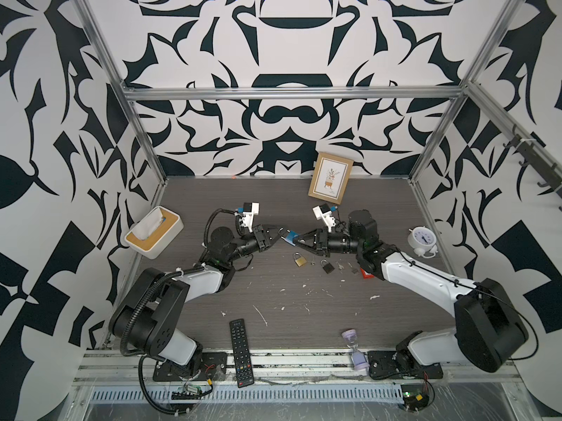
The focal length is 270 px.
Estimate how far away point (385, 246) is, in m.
0.660
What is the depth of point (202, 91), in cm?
95.9
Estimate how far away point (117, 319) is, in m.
0.452
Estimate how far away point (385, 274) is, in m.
0.614
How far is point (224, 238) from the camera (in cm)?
66.3
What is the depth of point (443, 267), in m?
0.967
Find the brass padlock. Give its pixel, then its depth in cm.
(301, 261), 97.5 cm
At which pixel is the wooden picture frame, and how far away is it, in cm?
(331, 176), 111.7 cm
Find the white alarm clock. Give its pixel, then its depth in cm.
(423, 240), 100.1 cm
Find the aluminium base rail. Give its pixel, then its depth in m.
(300, 365), 0.770 m
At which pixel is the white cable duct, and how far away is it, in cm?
(117, 394), 71.3 cm
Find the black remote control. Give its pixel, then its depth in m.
(243, 363), 0.748 m
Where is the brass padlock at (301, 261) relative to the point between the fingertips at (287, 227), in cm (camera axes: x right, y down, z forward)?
5.8, 14.0, 19.5
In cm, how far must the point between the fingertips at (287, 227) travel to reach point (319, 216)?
9.8
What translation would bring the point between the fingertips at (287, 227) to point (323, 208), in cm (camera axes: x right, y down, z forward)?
10.4, -5.6, -0.3
